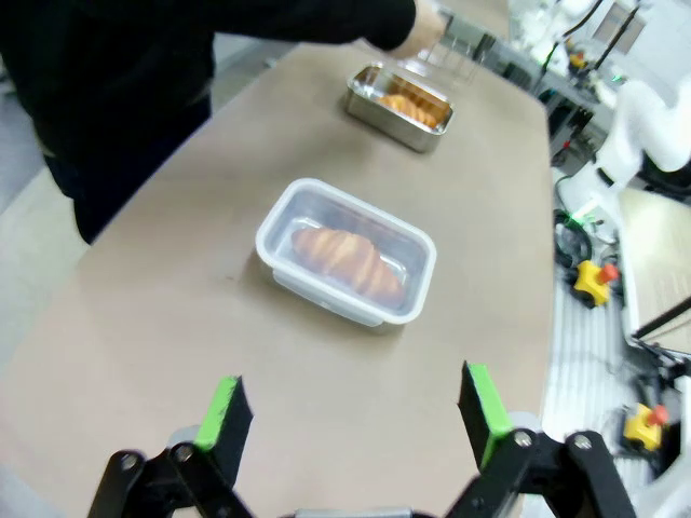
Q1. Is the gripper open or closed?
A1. The gripper is open.

Q2. Estimate the camera's range to the point at column 347, row 249.
A2. About 44.7 cm from the camera.

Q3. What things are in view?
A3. Croissants, containers, a table, a person, robot equipment

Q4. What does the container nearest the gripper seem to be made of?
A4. Translucent plastic

